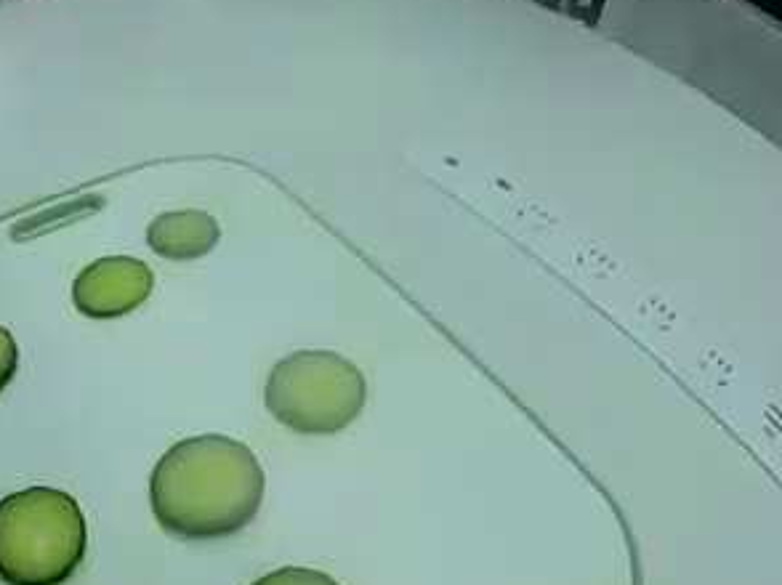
(1) Starting a slow downward pan at the top of the picture, which would a viewer see before the other: the white power strip at (615, 283) or the round cucumber slice at (206, 482)?
Solution: the white power strip
(2) Would moving the gripper rightward in the image take it from the round cucumber slice at (206, 482) toward the white power strip at (615, 283)?
Solution: yes
(3) Which direction, right or left, would a camera pan that heads away from the white power strip at (615, 283)?
Solution: left
(4) Which half of a mirrored copy of this photo contains the round cucumber slice at (206, 482), right or left?
Solution: right
(5) Suppose a radar at the camera lens pinged once. Would the echo off the round cucumber slice at (206, 482) arrive after the echo off the white power strip at (615, 283)?
Solution: no
